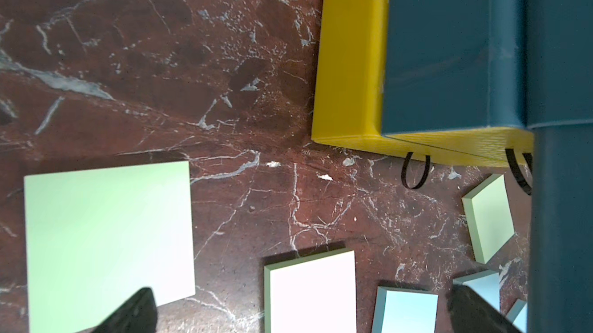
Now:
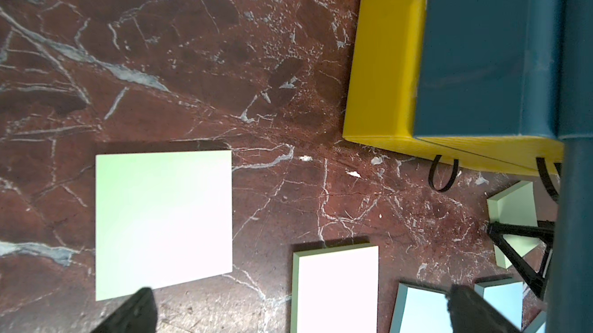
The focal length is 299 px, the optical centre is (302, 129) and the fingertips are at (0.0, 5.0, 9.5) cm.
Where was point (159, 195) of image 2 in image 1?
[105, 216]
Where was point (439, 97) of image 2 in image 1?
[406, 91]
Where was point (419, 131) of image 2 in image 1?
[388, 128]
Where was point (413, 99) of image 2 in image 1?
[380, 95]
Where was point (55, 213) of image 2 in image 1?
out of view
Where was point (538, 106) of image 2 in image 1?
[506, 96]
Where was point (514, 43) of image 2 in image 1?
[477, 31]
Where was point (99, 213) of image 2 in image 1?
[31, 243]
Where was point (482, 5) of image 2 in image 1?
out of view
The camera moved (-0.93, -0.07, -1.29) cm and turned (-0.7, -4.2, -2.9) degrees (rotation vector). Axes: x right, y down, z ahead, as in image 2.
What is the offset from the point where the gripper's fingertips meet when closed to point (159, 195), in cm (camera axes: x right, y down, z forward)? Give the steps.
Same point in image 1: (105, 216)
Lens distortion: small
With the camera's turn undone = (105, 216) rotated by (0.7, 4.2, 2.9) degrees = (132, 199)
Shift in x = 132 − 159 = -27 px
Pixels from centre = 132 − 302 = -170 px
Depth = (focal length × move right − pixels from centre × move ahead) / shift = (299 × (-0.93) − (-170) × (-1.29)) / (-27) = (-278.07 − 219.3) / (-27) = -497.37 / (-27) = 18.4 cm
Right of the camera ≈ -8.8 cm
Down from the camera ≈ 3.8 cm
From the fingertips = (right, down, depth) − fingertips = (-8.8, 3.8, 18.4) − (0.0, 5.0, 9.5) = (-8.8, -1.2, 8.9) cm
Would the fingertips close on that exact spot? no
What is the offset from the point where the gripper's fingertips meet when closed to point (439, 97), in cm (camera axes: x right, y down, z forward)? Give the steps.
Same point in image 1: (406, 91)
Lens distortion: small
With the camera's turn undone = (406, 91) rotated by (0.7, 4.2, 2.9) degrees = (433, 92)
Shift in x = 433 − 439 = -6 px, too small to triangulate
Estimated depth ≈ 16.8 cm
Right of the camera = (x − centre x) × depth / focal length = (439 − 302) × 16.8 / 299 = 7.7 cm
Down from the camera = (y − centre y) × depth / focal length = (97 − 129) × 16.8 / 299 = -1.8 cm
From the fingertips = (right, down, depth) − fingertips = (7.7, -1.8, 16.8) − (0.0, 5.0, 9.5) = (7.7, -6.8, 7.3) cm
Would the fingertips close on that exact spot? no
